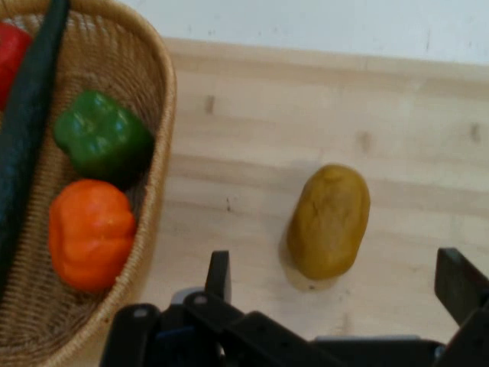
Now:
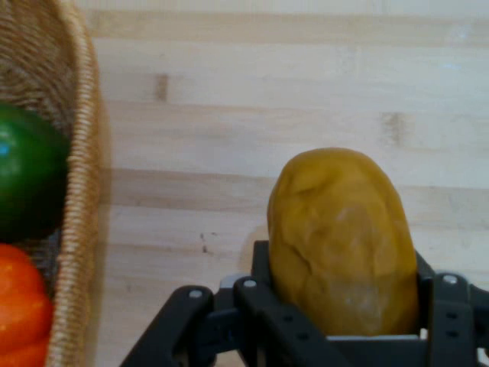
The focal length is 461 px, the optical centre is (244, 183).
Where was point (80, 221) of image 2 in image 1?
[160, 169]
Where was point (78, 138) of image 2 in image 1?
[163, 123]
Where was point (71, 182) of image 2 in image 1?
[157, 147]
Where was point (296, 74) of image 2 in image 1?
[300, 102]
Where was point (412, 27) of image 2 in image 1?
[382, 77]
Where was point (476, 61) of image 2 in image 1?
[424, 102]
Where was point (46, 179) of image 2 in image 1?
[139, 146]
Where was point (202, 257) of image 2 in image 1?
[227, 213]
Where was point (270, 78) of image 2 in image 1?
[283, 103]
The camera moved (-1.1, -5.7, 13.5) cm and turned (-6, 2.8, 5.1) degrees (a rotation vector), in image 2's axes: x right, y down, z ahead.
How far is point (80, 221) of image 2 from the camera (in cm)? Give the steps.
Same point in image 1: (160, 169)
Lens distortion: small
With the camera's turn undone = (160, 169) rotated by (6, -2.8, -5.1) degrees = (133, 129)
Disparity in y = 129 - 221 = -92 px
Pixels from centre = 129 - 183 = -54 px
Depth = (focal length * move down - pixels from centre * move ahead) / disparity = (461 * (-5.7) - (-54) * 13.5) / (-92) = (-2627.7 - (-729)) / (-92) = -1898.7 / (-92) = 20.6 cm
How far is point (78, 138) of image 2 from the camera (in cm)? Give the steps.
Same point in image 1: (163, 123)
Lens distortion: small
With the camera's turn undone = (163, 123) rotated by (6, -2.8, -5.1) degrees = (130, 81)
Disparity in y = 81 - 138 = -57 px
Pixels from centre = 81 - 183 = -102 px
Depth = (focal length * move down - pixels from centre * move ahead) / disparity = (461 * (-5.7) - (-102) * 13.5) / (-57) = (-2627.7 - (-1377)) / (-57) = -1250.7 / (-57) = 21.9 cm
